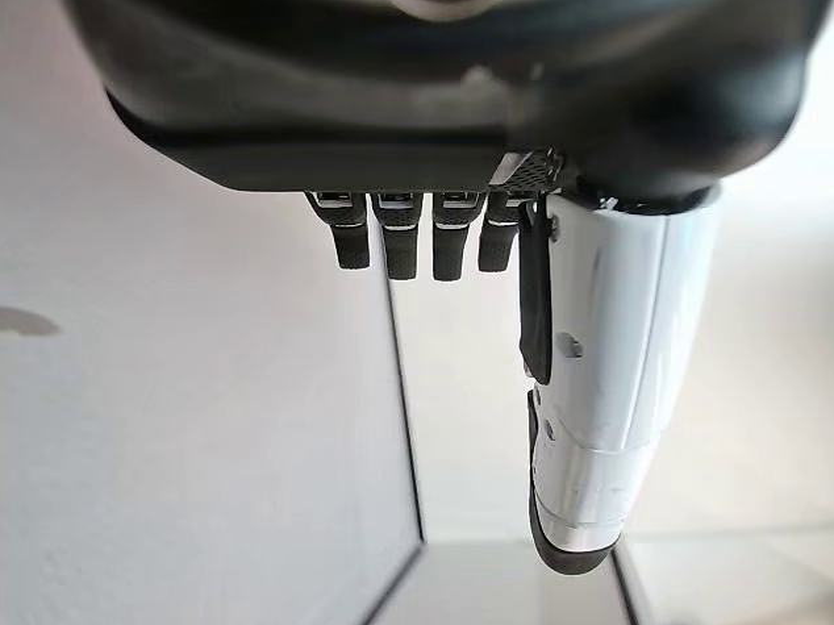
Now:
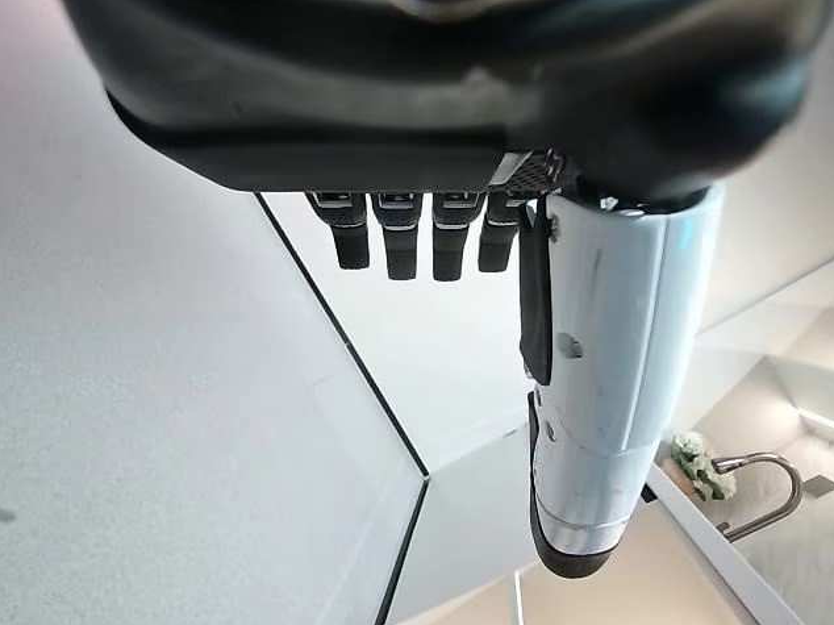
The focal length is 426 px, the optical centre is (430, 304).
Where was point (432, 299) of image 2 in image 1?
[500, 369]
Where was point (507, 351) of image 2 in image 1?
hidden
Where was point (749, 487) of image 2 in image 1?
out of view
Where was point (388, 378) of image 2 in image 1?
[425, 426]
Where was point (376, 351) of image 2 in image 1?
[425, 396]
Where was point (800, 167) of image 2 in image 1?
out of view
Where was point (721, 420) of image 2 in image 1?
out of view
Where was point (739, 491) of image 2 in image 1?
out of view
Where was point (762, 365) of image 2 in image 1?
out of view
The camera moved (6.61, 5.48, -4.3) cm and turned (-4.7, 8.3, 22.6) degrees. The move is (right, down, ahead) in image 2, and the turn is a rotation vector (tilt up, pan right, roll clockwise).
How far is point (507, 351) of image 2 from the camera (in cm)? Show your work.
Same point in image 1: hidden, so can't triangulate
Estimated depth ~ 144.4 cm
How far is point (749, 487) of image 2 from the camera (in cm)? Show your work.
Same point in image 1: out of view, so can't triangulate
Estimated depth ~ 104.4 cm
